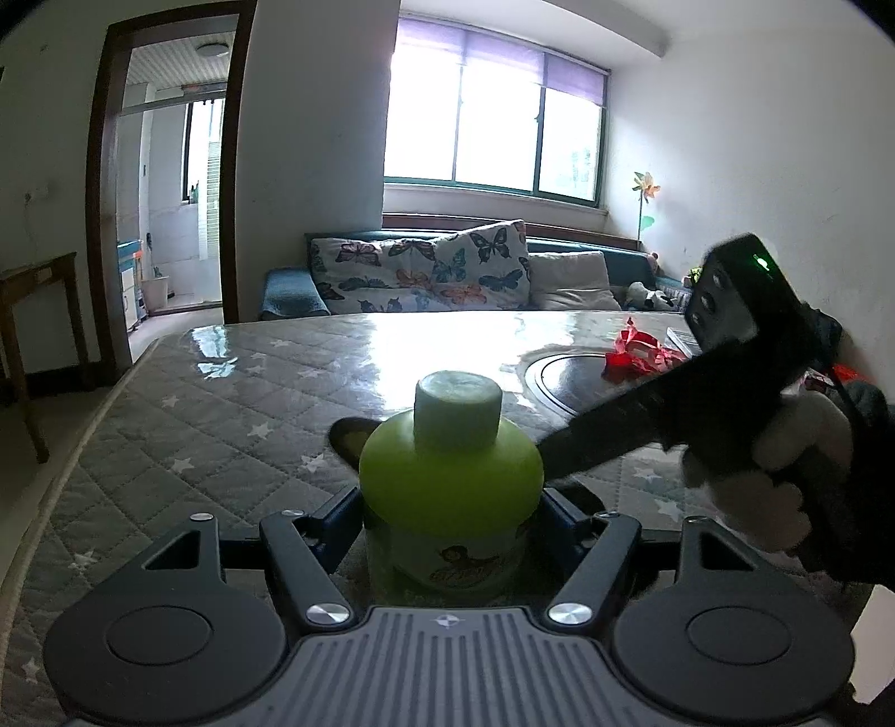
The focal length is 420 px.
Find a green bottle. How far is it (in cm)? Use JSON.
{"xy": [452, 478], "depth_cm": 11.5}
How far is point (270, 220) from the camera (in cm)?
169.3
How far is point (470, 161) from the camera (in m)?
2.580
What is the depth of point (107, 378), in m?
1.629
